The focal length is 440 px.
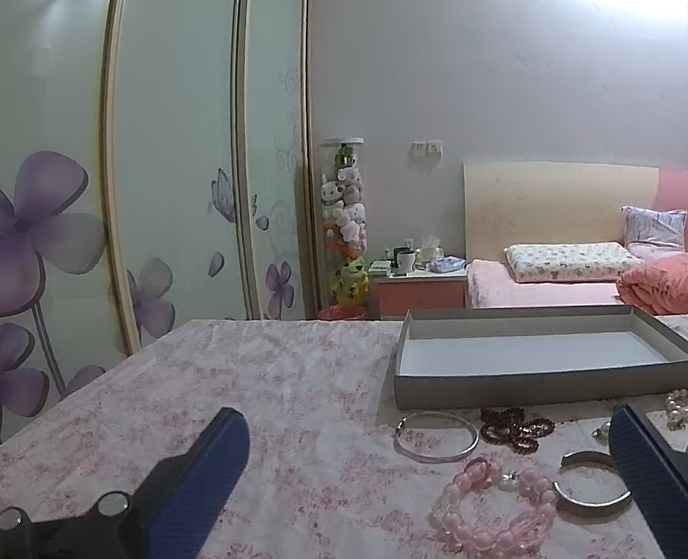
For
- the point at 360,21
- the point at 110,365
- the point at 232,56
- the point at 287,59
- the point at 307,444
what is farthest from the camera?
the point at 360,21

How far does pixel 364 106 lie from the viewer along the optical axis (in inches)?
93.59

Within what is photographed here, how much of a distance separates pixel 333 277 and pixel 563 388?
2111 mm

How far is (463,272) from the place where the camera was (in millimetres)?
2131

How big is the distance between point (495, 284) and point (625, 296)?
59.9 centimetres

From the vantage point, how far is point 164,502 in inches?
2.87

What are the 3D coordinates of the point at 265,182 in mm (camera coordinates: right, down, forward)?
(-366, -432, 1923)

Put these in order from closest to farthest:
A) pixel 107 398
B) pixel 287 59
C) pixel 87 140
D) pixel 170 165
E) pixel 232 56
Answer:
pixel 107 398, pixel 87 140, pixel 170 165, pixel 232 56, pixel 287 59

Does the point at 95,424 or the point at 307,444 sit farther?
the point at 95,424

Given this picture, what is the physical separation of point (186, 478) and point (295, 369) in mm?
434

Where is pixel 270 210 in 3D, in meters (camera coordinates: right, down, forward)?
(-0.347, -0.318, 1.999)

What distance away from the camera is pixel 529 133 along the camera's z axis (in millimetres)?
2196

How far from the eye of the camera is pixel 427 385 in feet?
1.244

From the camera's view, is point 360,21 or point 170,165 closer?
point 170,165

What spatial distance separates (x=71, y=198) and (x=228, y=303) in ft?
2.906

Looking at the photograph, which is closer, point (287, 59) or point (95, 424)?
point (95, 424)

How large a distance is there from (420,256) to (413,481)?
2075 millimetres

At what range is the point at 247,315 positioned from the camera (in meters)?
1.794

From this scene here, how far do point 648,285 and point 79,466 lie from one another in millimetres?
1631

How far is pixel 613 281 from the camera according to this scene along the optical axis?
176.7 centimetres

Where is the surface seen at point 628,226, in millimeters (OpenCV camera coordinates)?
(1552, -313, 2024)

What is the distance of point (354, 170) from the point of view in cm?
229.5

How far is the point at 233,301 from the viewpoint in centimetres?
168.0
